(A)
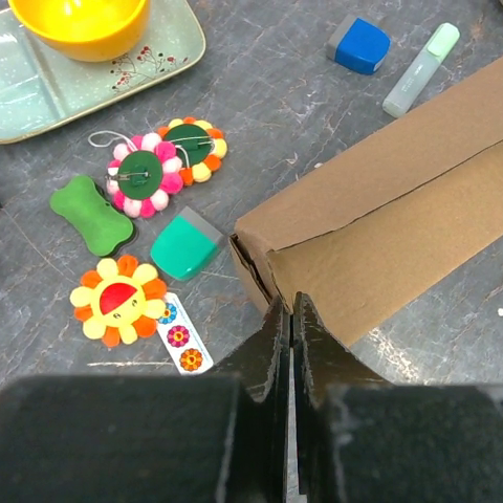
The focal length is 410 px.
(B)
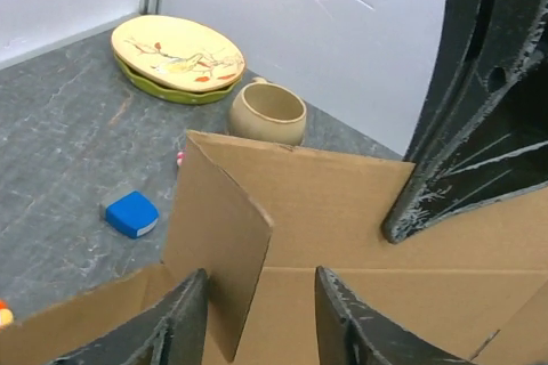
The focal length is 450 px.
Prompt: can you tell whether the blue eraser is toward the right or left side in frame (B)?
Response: left

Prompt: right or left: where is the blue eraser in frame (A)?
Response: right

